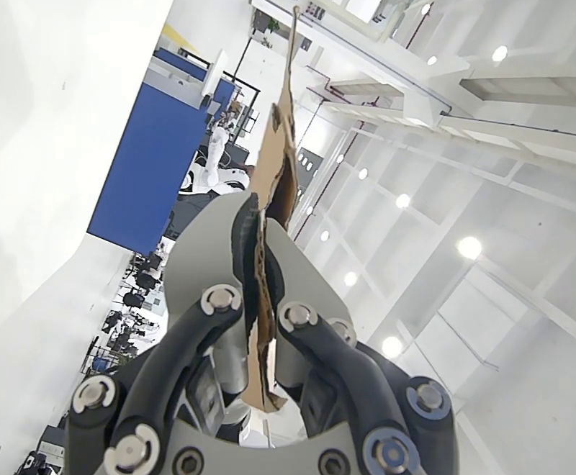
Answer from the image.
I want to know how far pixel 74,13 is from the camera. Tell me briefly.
It's about 1.0 ft away.
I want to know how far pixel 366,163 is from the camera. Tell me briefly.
It's about 26.4 ft away.
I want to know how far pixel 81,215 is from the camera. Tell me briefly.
It's about 2.0 ft away.
